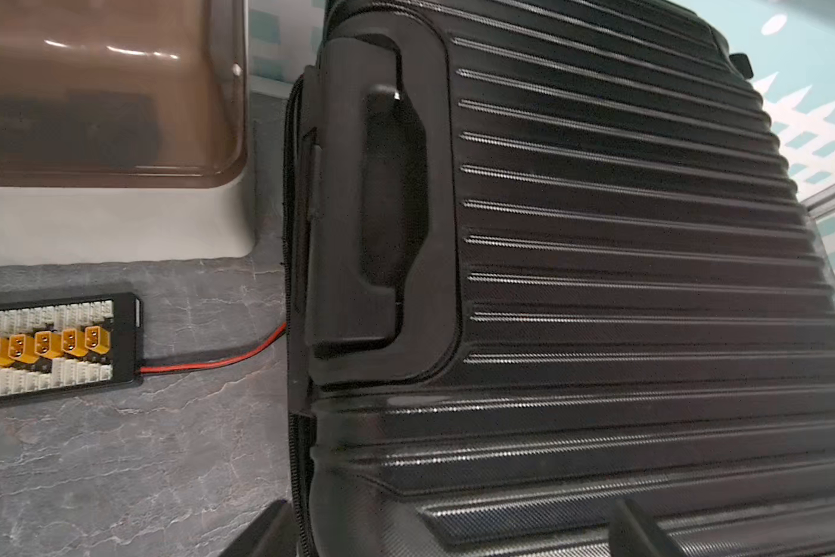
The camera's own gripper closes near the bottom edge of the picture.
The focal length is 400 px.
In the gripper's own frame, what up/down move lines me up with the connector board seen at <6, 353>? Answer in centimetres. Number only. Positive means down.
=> 6.6
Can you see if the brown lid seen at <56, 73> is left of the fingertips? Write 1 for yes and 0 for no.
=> 1
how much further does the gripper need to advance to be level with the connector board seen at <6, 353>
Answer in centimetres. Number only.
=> 16.5
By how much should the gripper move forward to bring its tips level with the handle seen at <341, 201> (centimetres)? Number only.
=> 13.5
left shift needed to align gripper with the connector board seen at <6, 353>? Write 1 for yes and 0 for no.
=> 1
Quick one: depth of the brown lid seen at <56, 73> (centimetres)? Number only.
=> 17.0
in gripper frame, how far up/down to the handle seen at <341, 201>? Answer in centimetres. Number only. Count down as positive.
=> -3.9
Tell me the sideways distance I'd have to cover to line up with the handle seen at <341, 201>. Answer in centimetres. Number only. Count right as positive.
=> -5.2
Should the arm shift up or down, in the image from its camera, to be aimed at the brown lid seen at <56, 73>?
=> up
